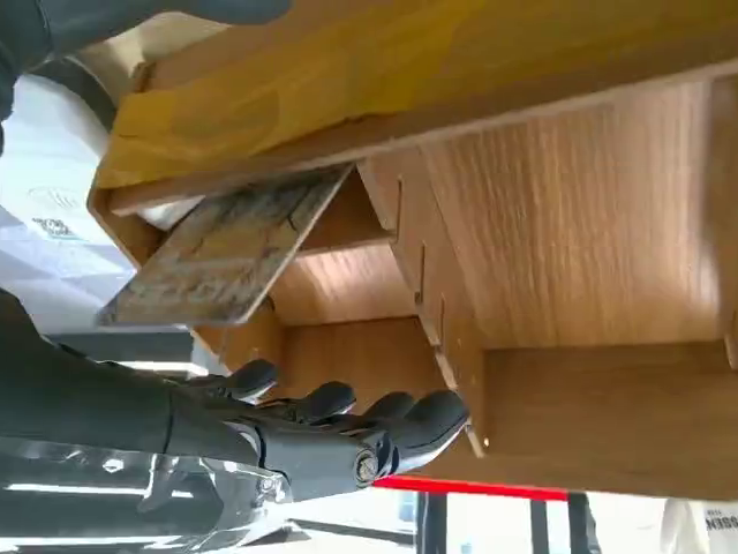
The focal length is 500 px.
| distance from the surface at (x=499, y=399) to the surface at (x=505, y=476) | 0.03m. |
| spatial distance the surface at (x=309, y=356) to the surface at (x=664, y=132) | 0.17m. |
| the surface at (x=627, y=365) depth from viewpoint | 0.21m. |
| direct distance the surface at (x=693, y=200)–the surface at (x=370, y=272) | 0.12m. |
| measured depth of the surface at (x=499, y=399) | 0.23m. |
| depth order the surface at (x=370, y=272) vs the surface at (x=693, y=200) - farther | The surface at (x=370, y=272). |
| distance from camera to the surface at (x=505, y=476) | 0.21m. |
